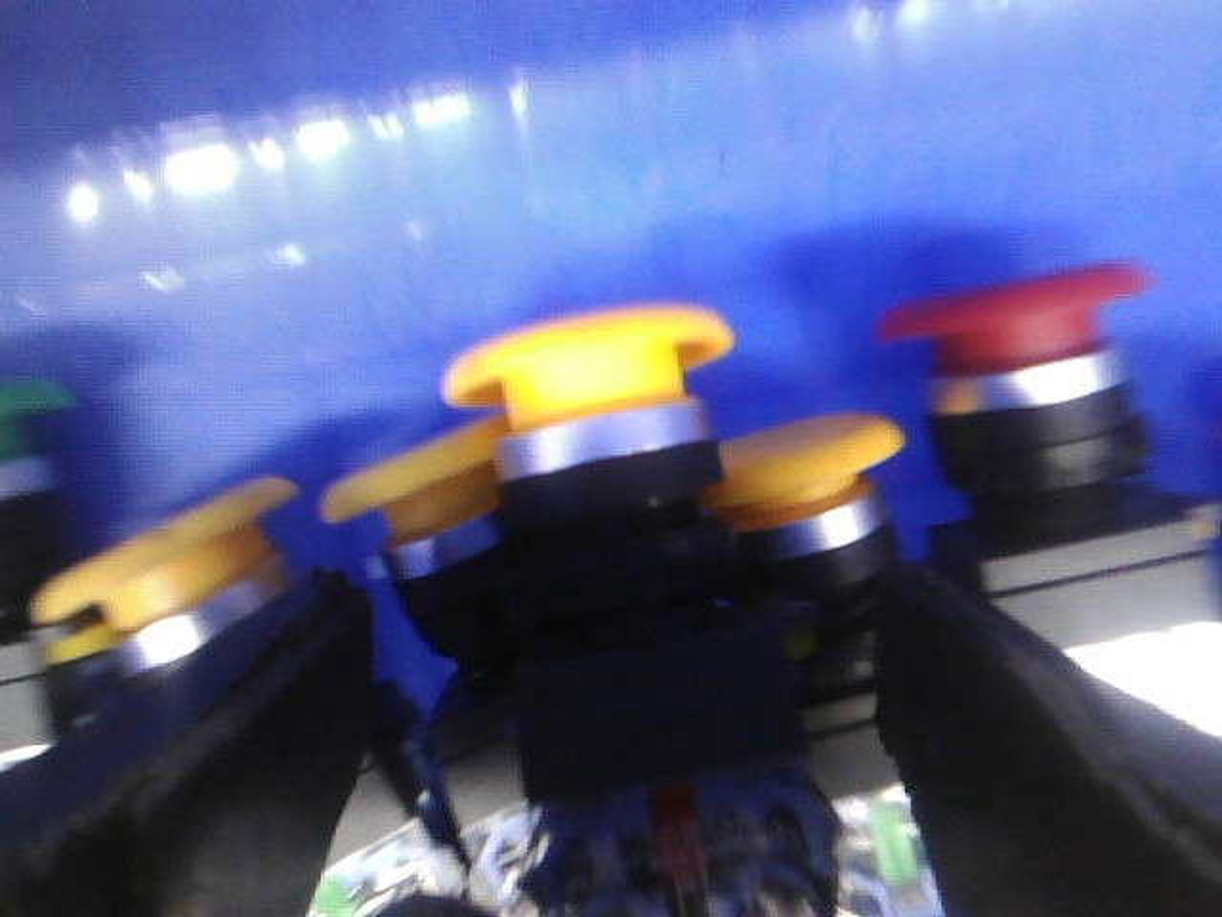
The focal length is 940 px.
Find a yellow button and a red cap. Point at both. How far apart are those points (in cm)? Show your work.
Yellow button: pixel (621, 358), depth ~ 10.8 cm
Red cap: pixel (1028, 323), depth ~ 12.9 cm
Offset in the image plane ~ 5.6 cm
Depth offset = 12.9 - 10.8 = 2.1 cm
Straight-line distance = sqrt(offset in the image plane**2 + depth offset**2) = sqrt(5.6**2 + 2.1**2) = 6.0 cm
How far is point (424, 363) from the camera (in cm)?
15.5
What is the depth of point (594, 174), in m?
0.156
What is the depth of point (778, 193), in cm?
15.5
